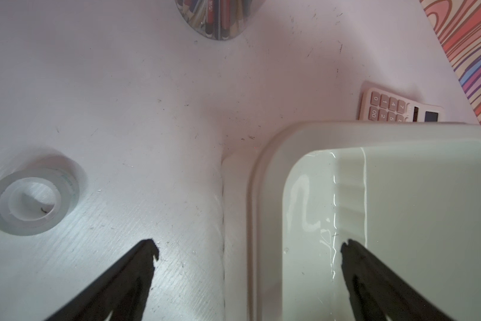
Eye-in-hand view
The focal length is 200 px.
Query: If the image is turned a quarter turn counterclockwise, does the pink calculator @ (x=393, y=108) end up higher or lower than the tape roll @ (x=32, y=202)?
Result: higher
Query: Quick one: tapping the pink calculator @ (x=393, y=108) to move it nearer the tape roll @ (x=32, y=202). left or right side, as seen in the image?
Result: right
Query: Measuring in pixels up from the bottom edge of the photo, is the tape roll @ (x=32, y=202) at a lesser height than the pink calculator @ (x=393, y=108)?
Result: yes
